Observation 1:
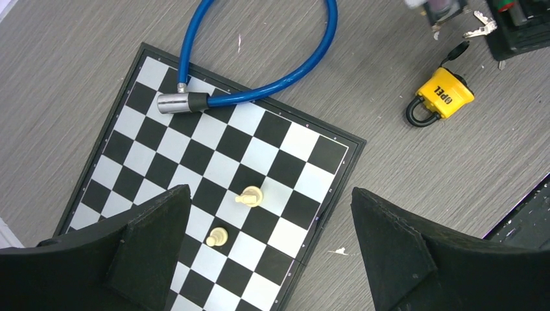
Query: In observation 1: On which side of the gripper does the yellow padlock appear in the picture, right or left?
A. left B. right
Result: B.
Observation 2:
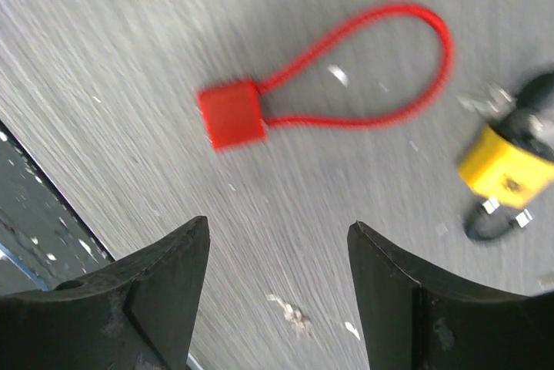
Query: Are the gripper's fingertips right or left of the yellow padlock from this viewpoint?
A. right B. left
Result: B.
